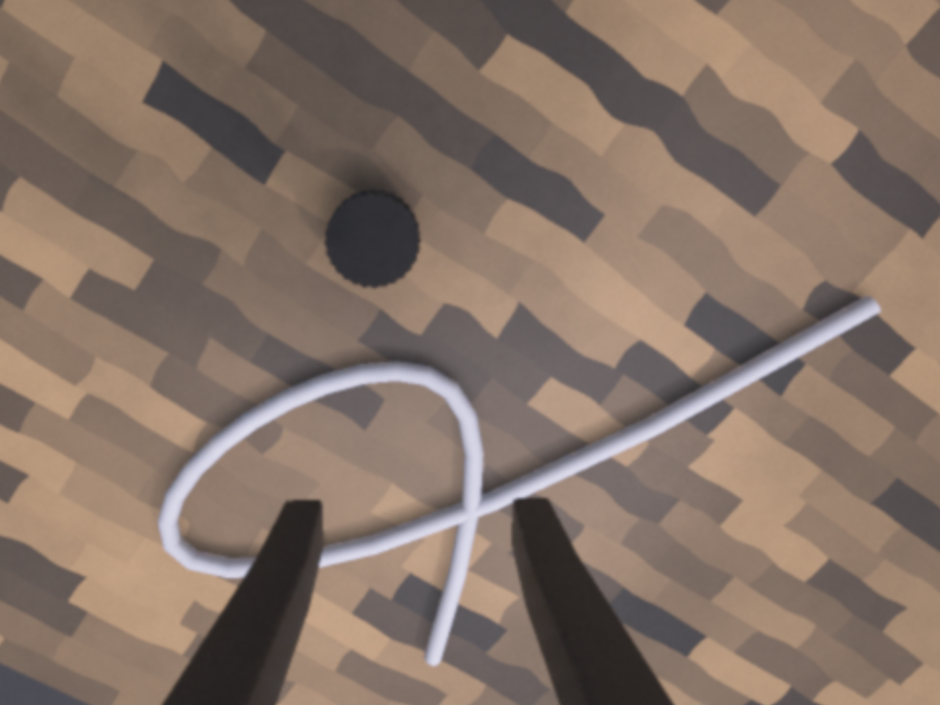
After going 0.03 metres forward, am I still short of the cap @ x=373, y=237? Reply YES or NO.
YES
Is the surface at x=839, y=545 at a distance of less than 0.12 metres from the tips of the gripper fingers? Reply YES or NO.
NO
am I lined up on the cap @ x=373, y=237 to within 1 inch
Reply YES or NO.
NO
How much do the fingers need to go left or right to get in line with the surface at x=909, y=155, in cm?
right: 16.0 centimetres
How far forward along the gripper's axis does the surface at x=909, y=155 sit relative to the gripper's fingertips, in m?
0.075 metres
